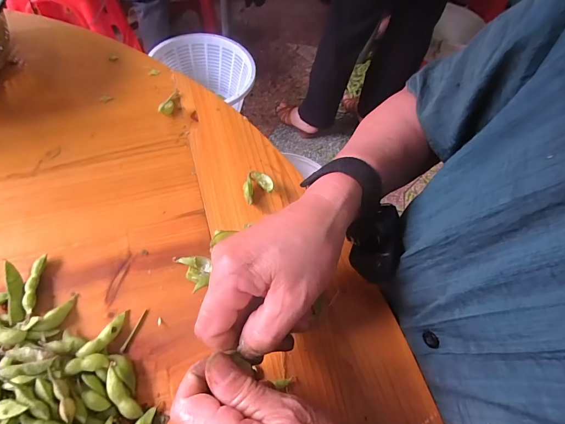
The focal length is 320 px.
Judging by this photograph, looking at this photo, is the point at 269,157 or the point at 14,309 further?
the point at 269,157

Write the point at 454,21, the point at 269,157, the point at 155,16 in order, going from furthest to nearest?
the point at 454,21 → the point at 155,16 → the point at 269,157

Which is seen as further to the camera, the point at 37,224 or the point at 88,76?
the point at 88,76

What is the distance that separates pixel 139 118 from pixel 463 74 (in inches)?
12.39

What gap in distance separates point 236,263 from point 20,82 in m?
0.381

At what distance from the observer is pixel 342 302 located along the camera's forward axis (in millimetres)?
287

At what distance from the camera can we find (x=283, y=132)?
1.346 m

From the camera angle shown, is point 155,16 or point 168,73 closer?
point 168,73

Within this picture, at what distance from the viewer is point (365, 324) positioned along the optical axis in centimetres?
27.8

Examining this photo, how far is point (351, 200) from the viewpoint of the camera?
0.226 metres

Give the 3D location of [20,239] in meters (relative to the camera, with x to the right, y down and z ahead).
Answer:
(-0.237, 0.024, 0.269)

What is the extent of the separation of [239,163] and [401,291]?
7.75 inches

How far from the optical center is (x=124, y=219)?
291mm

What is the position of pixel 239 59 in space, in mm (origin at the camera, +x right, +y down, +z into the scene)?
(-179, -610, 1265)

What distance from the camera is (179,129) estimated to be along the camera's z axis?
347 mm

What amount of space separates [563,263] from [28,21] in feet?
1.955

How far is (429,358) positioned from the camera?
247mm

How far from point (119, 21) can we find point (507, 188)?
5.202 ft

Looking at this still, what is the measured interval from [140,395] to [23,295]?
0.408ft

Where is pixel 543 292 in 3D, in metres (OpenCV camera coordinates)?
(0.135, 0.042, 0.178)

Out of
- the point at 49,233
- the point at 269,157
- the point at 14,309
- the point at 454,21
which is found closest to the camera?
the point at 14,309

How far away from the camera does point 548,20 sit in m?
0.191

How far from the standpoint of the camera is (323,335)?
0.884 ft
